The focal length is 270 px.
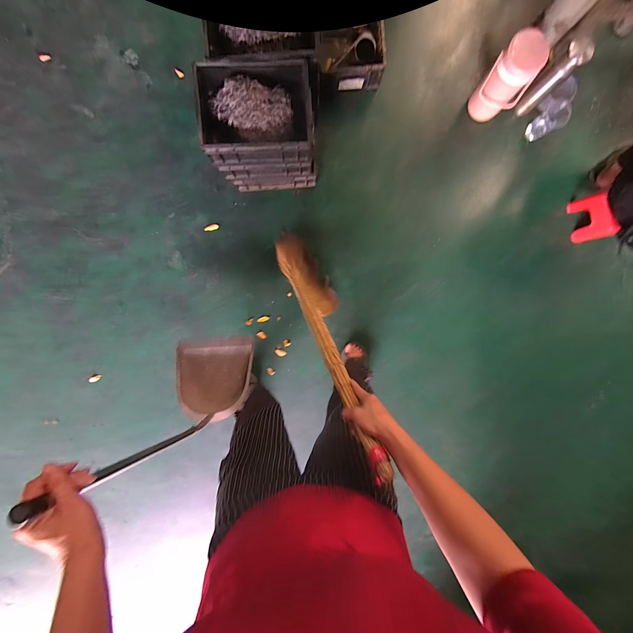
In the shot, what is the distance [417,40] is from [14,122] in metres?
1.729

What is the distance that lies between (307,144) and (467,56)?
2.989 feet

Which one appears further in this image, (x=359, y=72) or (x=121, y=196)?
(x=121, y=196)

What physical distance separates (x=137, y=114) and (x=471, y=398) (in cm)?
204.2

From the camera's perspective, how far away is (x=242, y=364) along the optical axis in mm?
962

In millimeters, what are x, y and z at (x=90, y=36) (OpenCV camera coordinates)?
(-945, -1169, 1113)

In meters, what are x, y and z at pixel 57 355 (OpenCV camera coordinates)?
(-1.154, 0.176, 1.184)

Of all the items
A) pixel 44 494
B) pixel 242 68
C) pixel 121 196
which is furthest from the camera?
pixel 121 196

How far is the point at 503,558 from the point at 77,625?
17.85 inches

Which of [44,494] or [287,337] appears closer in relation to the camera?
[44,494]

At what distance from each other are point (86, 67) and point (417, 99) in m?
1.383

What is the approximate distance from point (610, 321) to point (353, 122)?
1.406 meters

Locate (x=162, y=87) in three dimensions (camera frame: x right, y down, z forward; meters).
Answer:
(-0.656, -0.972, 1.131)

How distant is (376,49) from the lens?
3.439 feet

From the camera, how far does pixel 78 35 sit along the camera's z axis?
1.119 metres

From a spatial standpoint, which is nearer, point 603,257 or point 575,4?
point 575,4

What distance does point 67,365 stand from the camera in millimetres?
1175

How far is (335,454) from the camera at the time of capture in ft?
2.060

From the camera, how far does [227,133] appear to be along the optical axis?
0.955 m

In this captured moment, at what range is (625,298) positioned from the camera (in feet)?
3.775

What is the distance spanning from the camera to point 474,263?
1194 millimetres

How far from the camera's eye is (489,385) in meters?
1.374

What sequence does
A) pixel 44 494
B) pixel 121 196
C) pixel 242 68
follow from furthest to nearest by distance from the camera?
pixel 121 196
pixel 242 68
pixel 44 494
